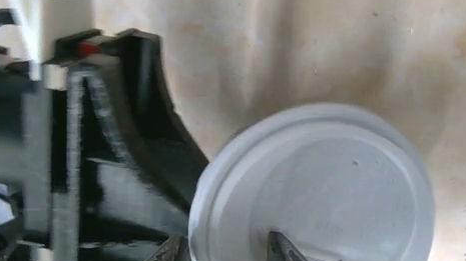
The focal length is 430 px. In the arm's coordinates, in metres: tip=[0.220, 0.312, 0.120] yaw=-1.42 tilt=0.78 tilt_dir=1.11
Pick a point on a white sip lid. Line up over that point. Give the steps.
White sip lid: at (317, 178)
Going straight down, the gripper lands at: (227, 241)
Error right in the image ≈ 0.018 m
Error up in the image ≈ 0.019 m
Image right, in the arm's axes = (cos(yaw), sin(yaw)) = (cos(-1.42), sin(-1.42)) = (0.150, -0.989)
Image up, in the arm's axes = (-sin(yaw), cos(yaw)) = (0.989, 0.150)
Move = error right · image right + error up · image up = 0.018 · (0.150, -0.989) + 0.019 · (0.989, 0.150) = (0.021, -0.015) m
Goal = tip + move = (0.220, 0.312) + (0.021, -0.015) = (0.241, 0.297) m
Length of the move = √(0.021² + (-0.015)²) = 0.026 m
Lined up before moving (within 0.02 m)? 0.026 ≥ 0.02, so no
